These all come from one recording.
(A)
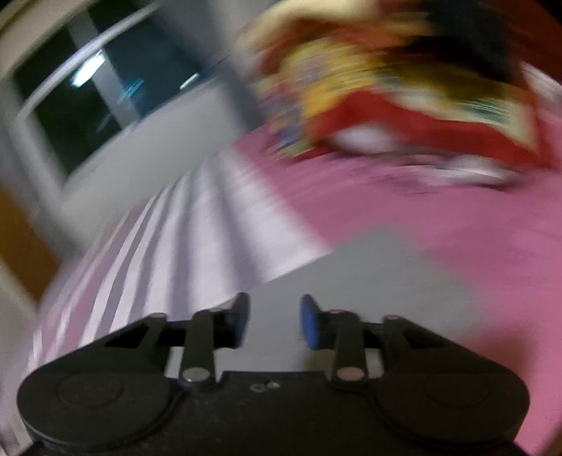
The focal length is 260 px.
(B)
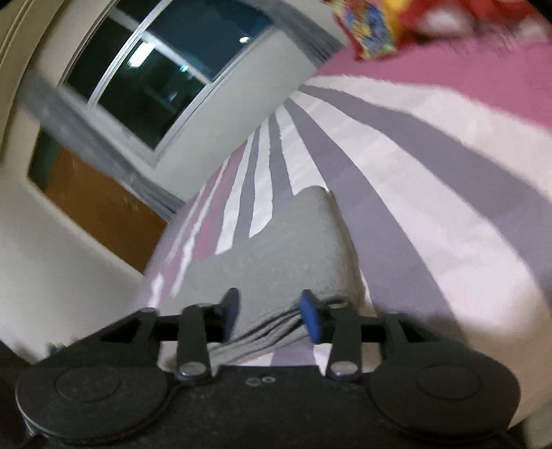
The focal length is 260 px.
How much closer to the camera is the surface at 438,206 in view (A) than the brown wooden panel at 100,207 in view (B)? 2061 mm
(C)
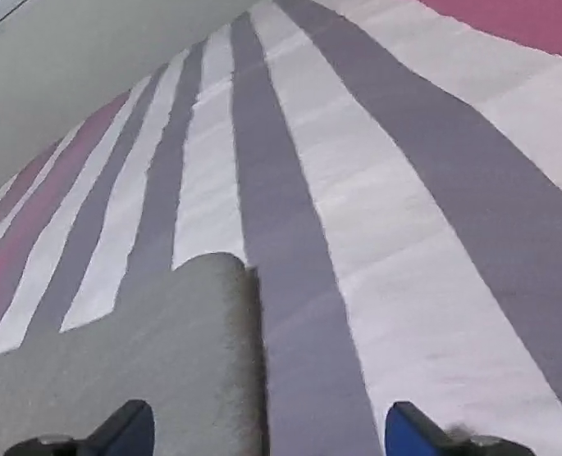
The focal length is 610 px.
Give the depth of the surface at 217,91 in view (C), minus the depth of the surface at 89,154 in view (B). -1140 mm
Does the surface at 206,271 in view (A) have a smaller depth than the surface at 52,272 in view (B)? yes
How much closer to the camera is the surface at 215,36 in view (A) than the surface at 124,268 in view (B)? 1175 mm
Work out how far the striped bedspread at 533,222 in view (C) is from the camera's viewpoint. 234 mm
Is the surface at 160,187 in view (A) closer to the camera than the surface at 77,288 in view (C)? no
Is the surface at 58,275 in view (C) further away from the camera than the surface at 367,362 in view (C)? yes
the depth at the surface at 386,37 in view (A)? 261 mm
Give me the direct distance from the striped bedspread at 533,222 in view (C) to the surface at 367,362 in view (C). 89 mm
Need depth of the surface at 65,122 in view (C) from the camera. 2146 mm
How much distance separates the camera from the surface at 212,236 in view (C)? 392 mm
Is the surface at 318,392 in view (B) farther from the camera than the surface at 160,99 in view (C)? no
